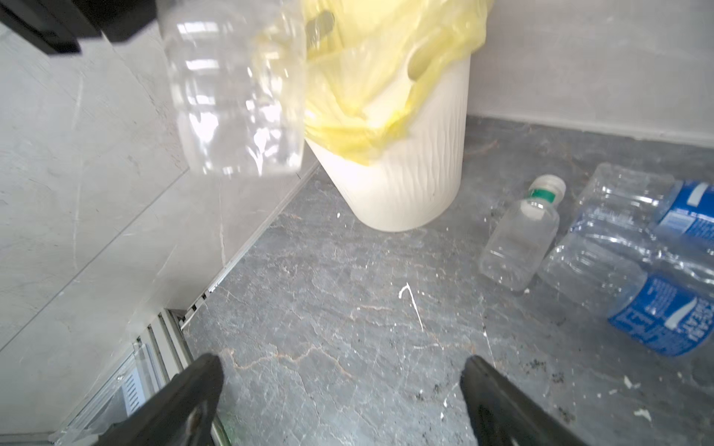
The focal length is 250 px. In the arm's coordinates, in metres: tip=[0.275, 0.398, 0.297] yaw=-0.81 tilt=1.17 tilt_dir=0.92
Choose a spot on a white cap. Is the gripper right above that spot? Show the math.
White cap: at (549, 183)
Where the gripper would land: (422, 413)
Error right in the image ≈ 0.230 m
Error up in the image ≈ 0.239 m
Image right, in the arm's axes = (cos(yaw), sin(yaw)) = (cos(-0.81), sin(-0.81)) = (0.689, -0.724)
Image up, in the arm's axes = (-sin(yaw), cos(yaw)) = (0.724, 0.689)
Move = error right × image right + error up × image up = 0.230 × (0.689, -0.724) + 0.239 × (0.724, 0.689) = (0.332, -0.002) m
Target = tip + move = (0.275, 0.398) + (0.332, -0.002) = (0.607, 0.396) m
Length of the move = √(0.332² + (-0.002)²) = 0.332 m
Lined up (within 0.02 m)? 0.332 ≥ 0.02, so no
